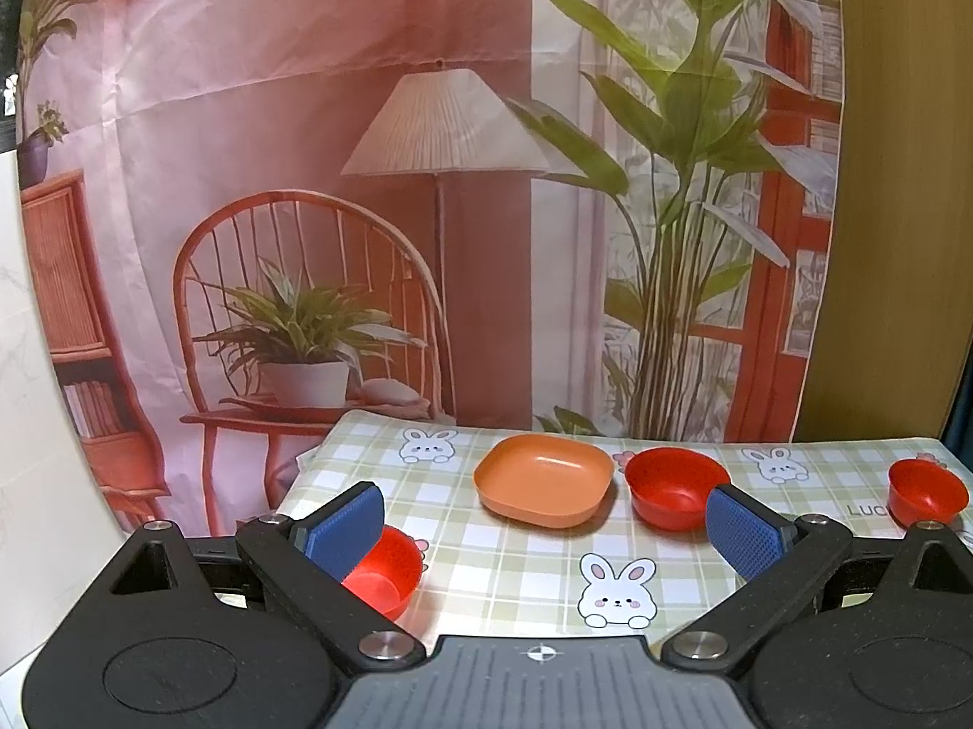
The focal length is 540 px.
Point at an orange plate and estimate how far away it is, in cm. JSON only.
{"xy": [543, 480], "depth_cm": 59.5}
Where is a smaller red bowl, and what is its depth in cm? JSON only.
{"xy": [384, 579], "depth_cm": 44.1}
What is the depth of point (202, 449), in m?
0.725
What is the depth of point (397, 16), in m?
0.475
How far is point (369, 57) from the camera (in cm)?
49.3
